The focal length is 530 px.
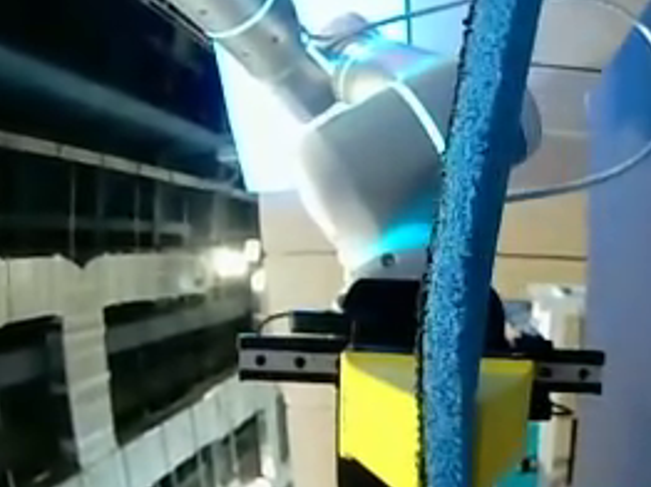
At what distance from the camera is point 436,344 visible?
65 millimetres

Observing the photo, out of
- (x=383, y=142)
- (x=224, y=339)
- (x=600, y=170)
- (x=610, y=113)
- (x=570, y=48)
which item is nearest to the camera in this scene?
(x=383, y=142)

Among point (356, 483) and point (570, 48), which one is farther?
point (570, 48)

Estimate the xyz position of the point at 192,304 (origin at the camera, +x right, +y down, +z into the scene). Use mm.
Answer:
(-1629, 672, 6242)

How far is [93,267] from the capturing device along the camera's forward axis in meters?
4.952

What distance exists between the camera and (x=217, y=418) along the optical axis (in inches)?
251.88

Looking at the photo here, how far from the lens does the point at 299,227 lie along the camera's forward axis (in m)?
2.360

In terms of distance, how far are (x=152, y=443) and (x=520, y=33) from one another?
611.2 cm

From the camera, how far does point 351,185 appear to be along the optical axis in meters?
0.341

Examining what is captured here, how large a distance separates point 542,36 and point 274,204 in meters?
1.364

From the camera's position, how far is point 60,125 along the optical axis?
449.0 cm

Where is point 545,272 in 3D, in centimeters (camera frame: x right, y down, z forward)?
(92.0, 10.4, 207.8)

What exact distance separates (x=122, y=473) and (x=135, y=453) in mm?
273

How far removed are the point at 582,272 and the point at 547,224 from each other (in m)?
0.254

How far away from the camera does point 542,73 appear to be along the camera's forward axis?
1.974 m

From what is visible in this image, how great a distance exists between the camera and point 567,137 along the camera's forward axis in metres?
1.951

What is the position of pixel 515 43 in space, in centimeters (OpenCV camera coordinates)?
(2.3, -2.7, 6.1)

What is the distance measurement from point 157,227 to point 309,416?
3903 mm

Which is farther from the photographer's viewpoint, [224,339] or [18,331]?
[224,339]

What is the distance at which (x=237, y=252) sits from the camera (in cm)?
699.1

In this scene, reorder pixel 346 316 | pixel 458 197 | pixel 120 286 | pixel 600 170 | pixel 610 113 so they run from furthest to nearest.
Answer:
pixel 120 286, pixel 600 170, pixel 610 113, pixel 346 316, pixel 458 197

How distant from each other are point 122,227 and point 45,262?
104.0cm

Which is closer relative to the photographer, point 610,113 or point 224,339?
point 610,113
